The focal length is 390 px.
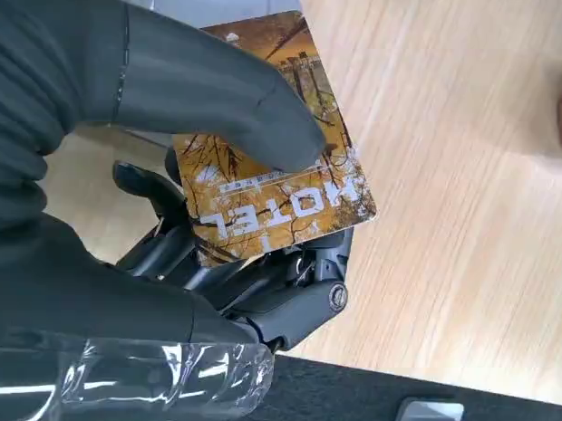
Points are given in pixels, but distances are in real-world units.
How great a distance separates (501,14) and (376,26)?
0.343 feet

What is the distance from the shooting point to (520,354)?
1.037 feet

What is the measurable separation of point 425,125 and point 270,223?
157 mm

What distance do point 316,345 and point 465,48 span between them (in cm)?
20.7

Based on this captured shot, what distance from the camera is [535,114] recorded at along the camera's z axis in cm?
27.7

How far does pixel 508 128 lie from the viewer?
268mm

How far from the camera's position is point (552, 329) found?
328mm

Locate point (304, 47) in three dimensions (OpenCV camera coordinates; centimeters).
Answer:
(0.8, -5.4, 13.0)

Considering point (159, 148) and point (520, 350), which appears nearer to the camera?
point (159, 148)

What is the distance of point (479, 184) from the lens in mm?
266

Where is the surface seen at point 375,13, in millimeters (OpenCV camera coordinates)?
(52, -108, 210)

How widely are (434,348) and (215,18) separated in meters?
0.252

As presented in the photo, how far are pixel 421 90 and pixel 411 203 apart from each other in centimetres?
6.9

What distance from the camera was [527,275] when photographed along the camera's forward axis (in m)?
0.304

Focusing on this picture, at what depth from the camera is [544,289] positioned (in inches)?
12.41

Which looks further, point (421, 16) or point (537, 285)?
point (537, 285)

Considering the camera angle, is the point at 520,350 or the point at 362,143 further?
the point at 520,350

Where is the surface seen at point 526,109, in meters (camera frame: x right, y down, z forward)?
(0.180, -0.075, 0.272)

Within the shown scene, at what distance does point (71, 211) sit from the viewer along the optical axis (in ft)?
0.580

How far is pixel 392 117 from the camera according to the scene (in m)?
0.226

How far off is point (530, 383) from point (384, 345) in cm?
18.3
